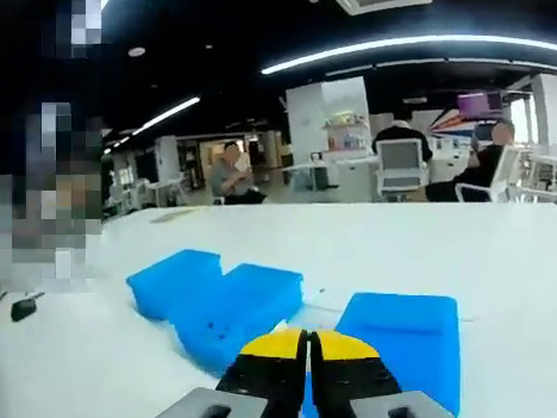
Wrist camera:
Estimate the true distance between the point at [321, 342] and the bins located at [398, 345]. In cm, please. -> Close to 20.9 cm.
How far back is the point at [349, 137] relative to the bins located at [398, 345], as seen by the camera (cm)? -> Roughly 339.0 cm.
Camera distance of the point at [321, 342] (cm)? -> Maybe 9.2 cm.
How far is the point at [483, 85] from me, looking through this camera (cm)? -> Somewhere near 336.8 cm.
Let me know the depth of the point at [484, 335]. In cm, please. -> 19.8 cm.
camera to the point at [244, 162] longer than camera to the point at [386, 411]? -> yes
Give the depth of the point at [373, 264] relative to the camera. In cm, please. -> About 44.8 cm from the camera.
